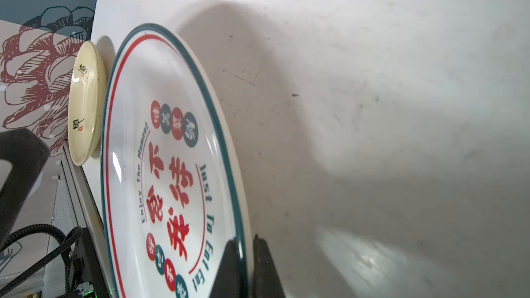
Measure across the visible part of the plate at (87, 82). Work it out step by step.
Physical size ≈ 15.0 cm
Edge pixels: (79, 165), (93, 43)
Size in the image = √((93 − 79)² + (165 − 43)²) = 123 px
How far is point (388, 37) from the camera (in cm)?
8.1
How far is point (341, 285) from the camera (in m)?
0.090
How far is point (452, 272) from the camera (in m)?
0.068
